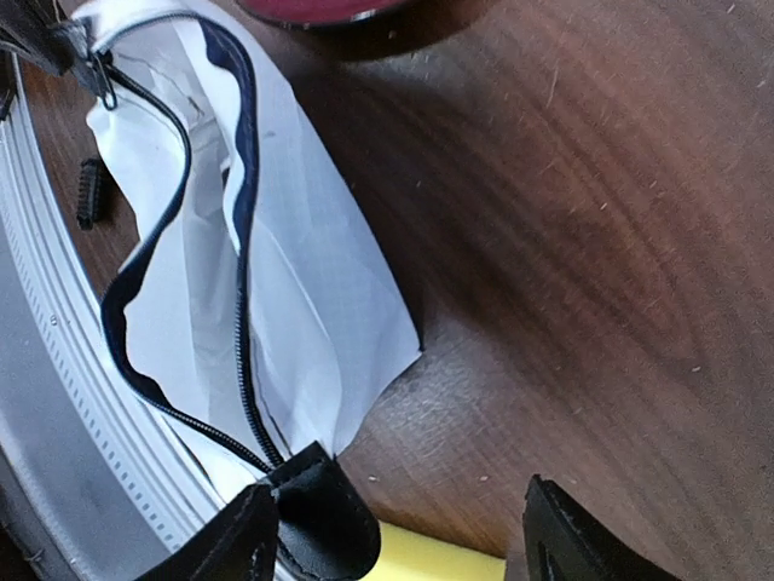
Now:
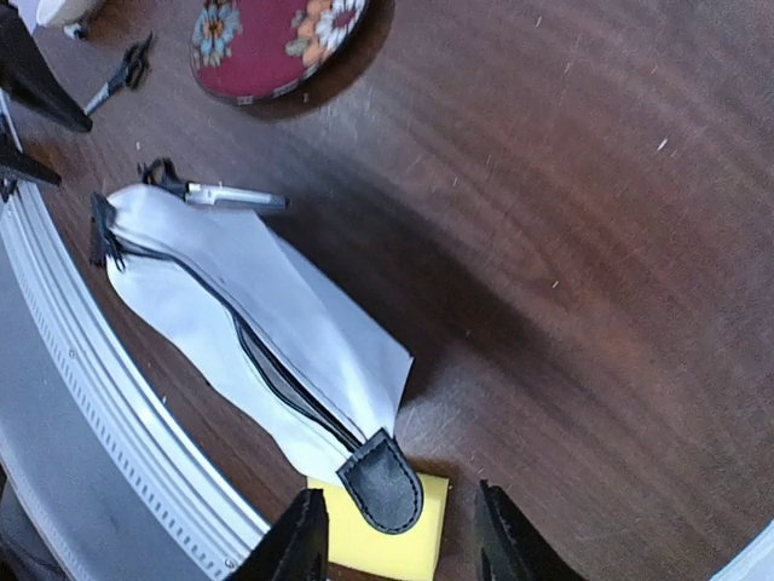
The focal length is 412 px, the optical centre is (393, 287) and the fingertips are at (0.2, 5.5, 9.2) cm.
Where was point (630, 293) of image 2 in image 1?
[769, 392]
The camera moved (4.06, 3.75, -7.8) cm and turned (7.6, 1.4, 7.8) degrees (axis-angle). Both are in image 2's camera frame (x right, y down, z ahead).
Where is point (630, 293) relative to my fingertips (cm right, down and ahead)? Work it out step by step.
Same point in image 1: (769, 392)
Lens distortion: too large to triangulate
Depth ≈ 20.4 cm
Right of the camera ≈ 13.3 cm
Down from the camera ≈ 0.3 cm
Offset = (right, down, depth) − fingertips = (13.3, 0.3, 20.4) − (0.2, 5.5, 9.2) = (13.1, -5.2, 11.2) cm
Would the fingertips close on that exact spot? no
